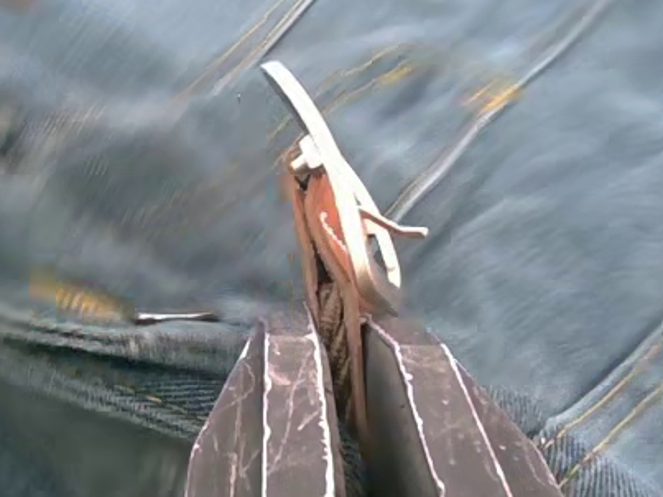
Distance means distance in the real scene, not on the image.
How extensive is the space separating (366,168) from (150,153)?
5.5cm

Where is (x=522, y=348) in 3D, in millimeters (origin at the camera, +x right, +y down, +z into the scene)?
(41, 21, 141)

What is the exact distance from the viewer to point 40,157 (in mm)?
154

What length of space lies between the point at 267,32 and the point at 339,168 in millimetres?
115

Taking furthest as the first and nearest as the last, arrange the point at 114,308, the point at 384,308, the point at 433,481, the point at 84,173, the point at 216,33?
the point at 216,33
the point at 84,173
the point at 114,308
the point at 384,308
the point at 433,481

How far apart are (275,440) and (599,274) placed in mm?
117

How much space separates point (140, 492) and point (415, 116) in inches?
4.96

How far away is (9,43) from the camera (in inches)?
7.22

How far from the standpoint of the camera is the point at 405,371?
0.248ft

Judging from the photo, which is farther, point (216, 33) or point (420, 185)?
point (216, 33)

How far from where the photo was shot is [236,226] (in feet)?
0.495

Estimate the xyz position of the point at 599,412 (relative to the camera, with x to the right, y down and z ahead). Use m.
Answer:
(0.055, 0.034, 0.136)

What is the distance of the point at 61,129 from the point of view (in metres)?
0.162

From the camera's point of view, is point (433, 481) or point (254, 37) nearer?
point (433, 481)

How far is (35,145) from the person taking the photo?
0.156m

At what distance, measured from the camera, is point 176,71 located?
18.8 centimetres

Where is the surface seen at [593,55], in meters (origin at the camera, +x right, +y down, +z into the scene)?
(0.085, -0.063, 0.214)

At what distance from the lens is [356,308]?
93 mm

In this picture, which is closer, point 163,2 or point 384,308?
point 384,308

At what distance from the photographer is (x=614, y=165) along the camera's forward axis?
0.597 ft

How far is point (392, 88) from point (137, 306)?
0.104 meters

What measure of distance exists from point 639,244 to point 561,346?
0.136 ft

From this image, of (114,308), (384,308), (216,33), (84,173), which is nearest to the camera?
(384,308)
